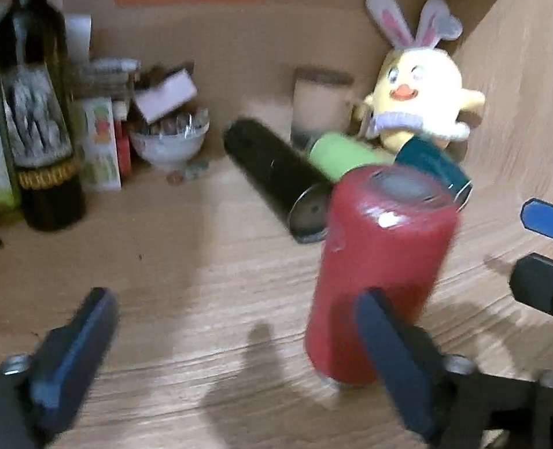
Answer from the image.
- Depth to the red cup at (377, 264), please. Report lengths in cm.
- Around 14.0 centimeters.
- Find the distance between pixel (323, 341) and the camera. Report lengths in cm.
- 17.7 centimeters, roughly.
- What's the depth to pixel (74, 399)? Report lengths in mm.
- I'd estimate 69 millimeters.
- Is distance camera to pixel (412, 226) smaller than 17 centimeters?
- Yep.
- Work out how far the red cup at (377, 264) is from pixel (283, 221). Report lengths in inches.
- Straight line: 7.2 inches.
